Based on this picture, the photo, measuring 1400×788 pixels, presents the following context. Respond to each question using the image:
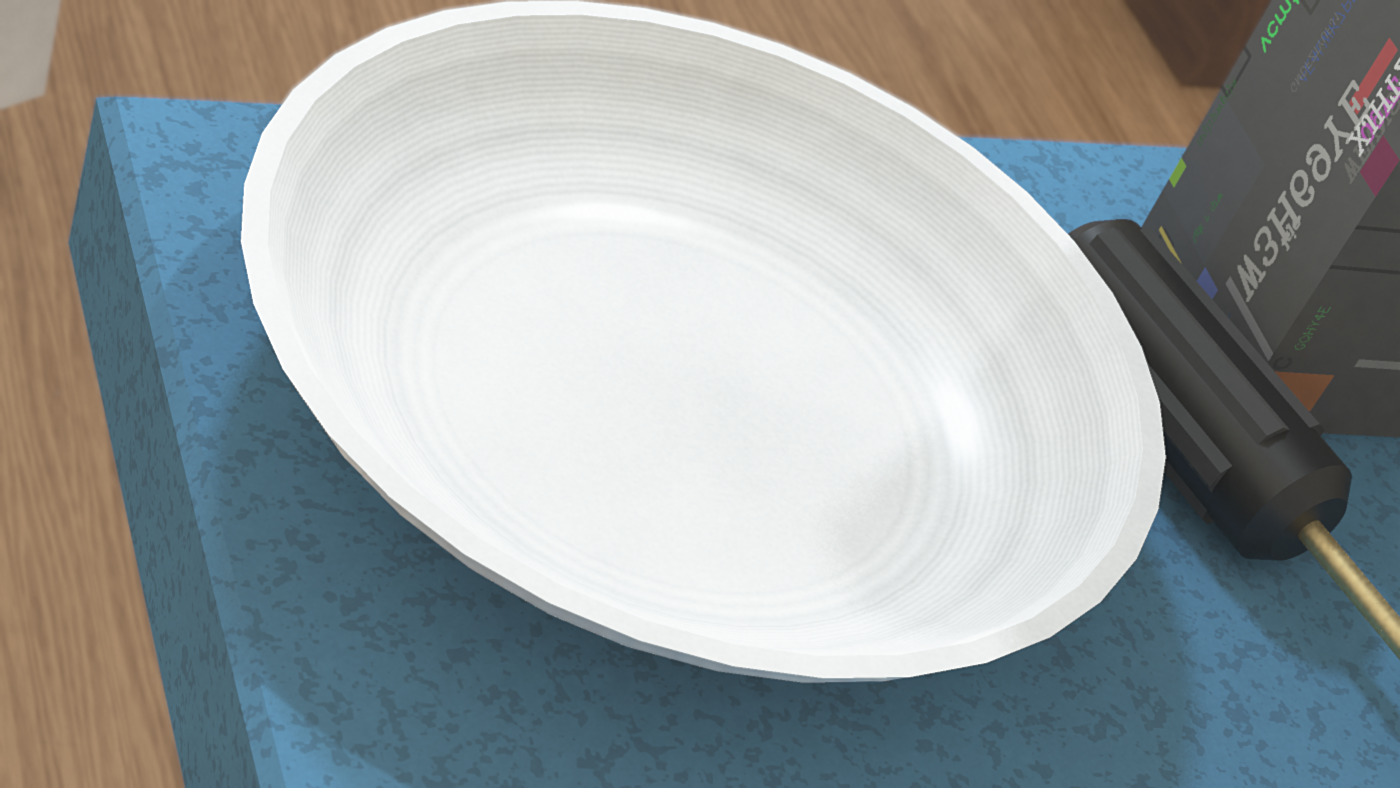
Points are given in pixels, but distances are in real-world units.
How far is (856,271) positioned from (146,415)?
0.097 metres

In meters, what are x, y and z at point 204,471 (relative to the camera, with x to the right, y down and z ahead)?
(-0.057, 0.009, 0.278)

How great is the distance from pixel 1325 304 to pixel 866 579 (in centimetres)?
8.2

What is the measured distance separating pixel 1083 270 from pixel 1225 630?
0.166 ft

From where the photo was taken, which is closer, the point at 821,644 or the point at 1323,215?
the point at 821,644

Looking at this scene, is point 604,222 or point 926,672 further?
point 604,222

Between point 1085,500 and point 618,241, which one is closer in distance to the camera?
point 1085,500

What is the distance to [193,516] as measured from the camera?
0.905ft

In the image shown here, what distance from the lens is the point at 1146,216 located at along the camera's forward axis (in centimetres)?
37.7

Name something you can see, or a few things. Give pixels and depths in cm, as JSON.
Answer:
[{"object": "screwdriver", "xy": [1231, 418], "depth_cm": 31.9}]

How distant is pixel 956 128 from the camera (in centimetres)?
162.6

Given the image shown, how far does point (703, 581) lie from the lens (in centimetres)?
28.4

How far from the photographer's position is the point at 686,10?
1.624 m

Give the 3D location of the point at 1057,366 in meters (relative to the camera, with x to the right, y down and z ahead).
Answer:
(0.047, -0.004, 0.317)

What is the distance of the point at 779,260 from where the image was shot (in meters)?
0.331

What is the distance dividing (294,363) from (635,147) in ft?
0.272

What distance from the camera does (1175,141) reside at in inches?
67.03

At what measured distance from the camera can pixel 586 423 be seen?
0.976 ft
